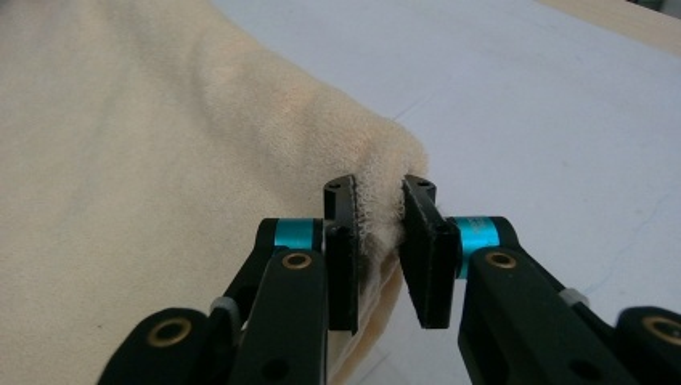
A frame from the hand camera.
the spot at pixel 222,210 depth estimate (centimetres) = 18
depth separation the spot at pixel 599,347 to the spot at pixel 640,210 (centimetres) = 12
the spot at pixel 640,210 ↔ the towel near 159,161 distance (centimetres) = 25
